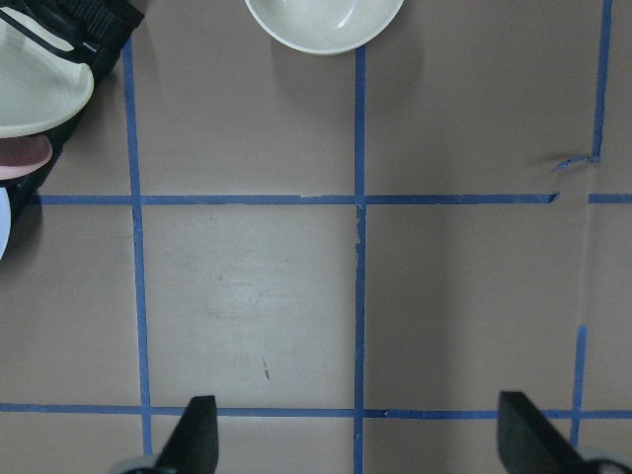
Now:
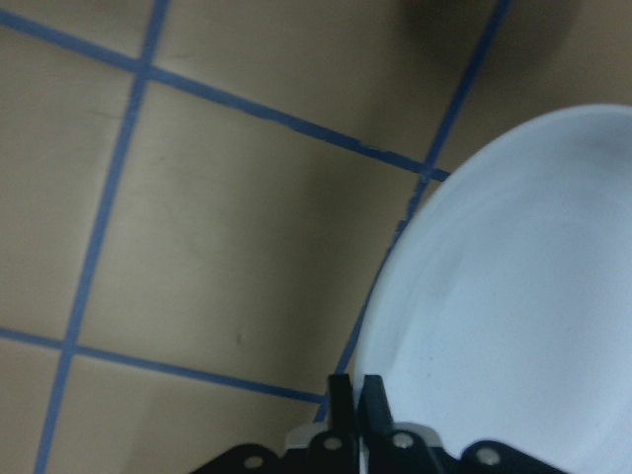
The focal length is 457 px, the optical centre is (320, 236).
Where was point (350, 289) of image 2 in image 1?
[387, 270]
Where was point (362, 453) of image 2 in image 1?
on the gripper
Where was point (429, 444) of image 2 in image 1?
on the gripper
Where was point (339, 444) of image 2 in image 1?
on the gripper
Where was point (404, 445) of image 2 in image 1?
on the gripper
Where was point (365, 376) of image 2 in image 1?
on the gripper
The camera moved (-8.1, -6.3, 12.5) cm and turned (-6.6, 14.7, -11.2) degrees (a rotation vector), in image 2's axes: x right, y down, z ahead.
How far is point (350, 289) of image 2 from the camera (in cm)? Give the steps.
In image 1: (387, 270)
Lens distortion: small
Corrected for the turn = (387, 270) rotated by (6.6, -14.7, 11.2) degrees = (267, 218)
Shift in x = 267 - 350 = -83 px
Pixels from centre = 267 - 320 = -53 px
Depth = (focal length * move right - pixels from centre * move ahead) / shift = (457 * (-8.1) - (-53) * 12.5) / (-83) = (-3701.7 - (-662.5)) / (-83) = -3039.2 / (-83) = 36.6 cm
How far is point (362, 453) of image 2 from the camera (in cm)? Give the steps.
In image 1: it moves with the camera, so can't triangulate
Estimated depth ≈ 12.6 cm
